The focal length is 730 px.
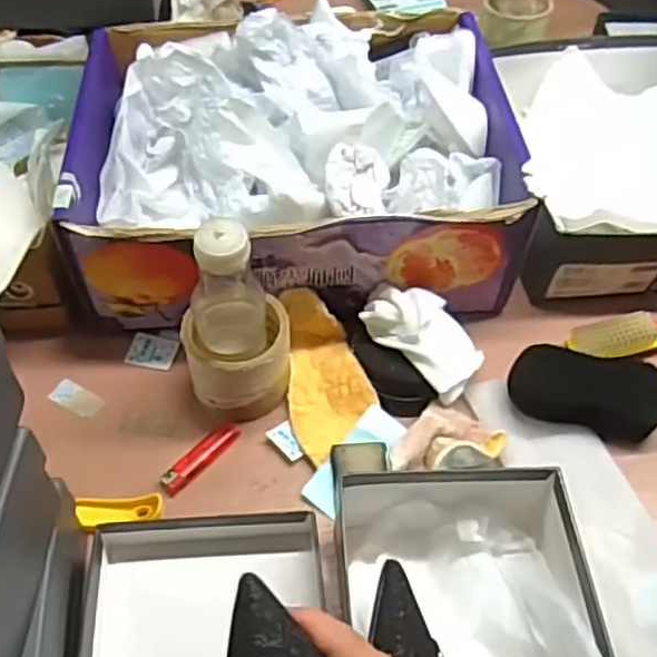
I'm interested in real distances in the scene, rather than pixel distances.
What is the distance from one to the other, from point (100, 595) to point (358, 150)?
0.427 meters

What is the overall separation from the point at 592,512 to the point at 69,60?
0.681 m

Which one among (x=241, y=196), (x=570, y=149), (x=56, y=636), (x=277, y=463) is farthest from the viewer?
(x=570, y=149)

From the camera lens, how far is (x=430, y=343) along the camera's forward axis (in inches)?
24.84

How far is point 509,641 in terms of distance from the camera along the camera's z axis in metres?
0.519

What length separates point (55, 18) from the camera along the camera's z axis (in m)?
0.828

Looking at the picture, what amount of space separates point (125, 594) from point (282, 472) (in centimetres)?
15.5

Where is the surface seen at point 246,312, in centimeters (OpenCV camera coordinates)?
(-6.7, -1.3, 59.5)

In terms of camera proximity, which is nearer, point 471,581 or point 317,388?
point 471,581

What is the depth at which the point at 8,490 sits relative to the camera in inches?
16.08

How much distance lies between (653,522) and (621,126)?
1.497 ft

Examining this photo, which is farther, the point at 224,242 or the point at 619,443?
the point at 619,443

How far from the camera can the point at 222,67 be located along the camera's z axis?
0.751 m

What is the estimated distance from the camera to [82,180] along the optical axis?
25.00 inches

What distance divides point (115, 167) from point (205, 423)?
0.817ft

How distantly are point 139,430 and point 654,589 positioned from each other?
1.382 feet

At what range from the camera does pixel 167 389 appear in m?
0.656

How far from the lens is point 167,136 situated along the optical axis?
0.674m

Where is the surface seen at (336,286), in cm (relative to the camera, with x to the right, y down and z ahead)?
(0.7, -3.8, 66.3)

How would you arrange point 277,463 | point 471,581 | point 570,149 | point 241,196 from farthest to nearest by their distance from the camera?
point 570,149
point 241,196
point 277,463
point 471,581

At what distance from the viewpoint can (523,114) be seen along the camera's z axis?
0.843 meters

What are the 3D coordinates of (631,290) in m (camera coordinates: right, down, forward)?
(0.290, -0.037, 0.723)

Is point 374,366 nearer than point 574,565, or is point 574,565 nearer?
point 574,565
